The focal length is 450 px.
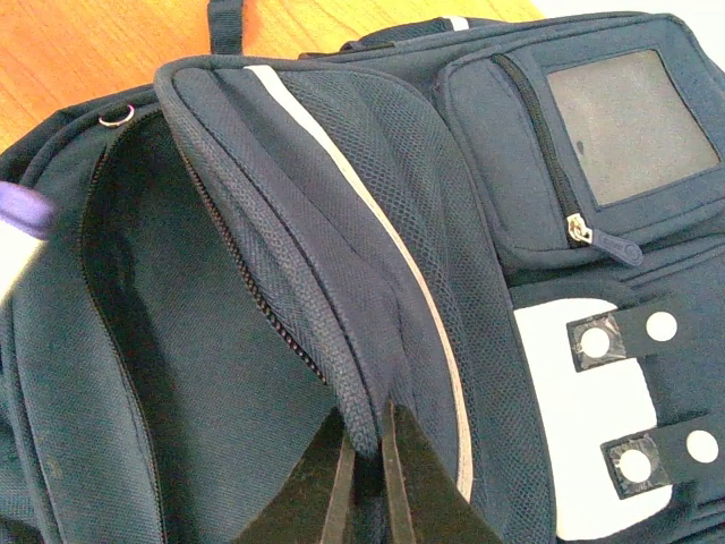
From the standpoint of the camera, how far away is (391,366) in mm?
95

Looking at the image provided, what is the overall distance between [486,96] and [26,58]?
0.953ft

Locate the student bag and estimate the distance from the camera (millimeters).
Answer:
(429, 171), 194 millimeters

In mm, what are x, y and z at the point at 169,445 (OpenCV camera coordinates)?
(-72, 65, 164)

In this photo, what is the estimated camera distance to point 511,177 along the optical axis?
8.72 inches

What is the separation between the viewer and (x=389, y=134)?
18.4 centimetres

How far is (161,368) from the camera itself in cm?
17.0

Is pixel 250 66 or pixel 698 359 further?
pixel 698 359

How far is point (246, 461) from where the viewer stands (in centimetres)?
17.2

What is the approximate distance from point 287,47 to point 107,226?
22.8 cm

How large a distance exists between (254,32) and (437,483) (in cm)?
35.3

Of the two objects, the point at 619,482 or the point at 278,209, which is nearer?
the point at 278,209

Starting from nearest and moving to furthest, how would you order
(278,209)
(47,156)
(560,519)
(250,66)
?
(278,209) → (250,66) → (47,156) → (560,519)

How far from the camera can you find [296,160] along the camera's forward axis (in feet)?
0.402

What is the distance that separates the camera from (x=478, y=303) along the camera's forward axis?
0.210 m

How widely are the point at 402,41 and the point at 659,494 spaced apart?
27.1 cm

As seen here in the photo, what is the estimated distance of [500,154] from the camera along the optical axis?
22.2cm

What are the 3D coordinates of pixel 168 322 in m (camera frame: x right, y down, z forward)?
(-0.077, 0.020, 0.175)
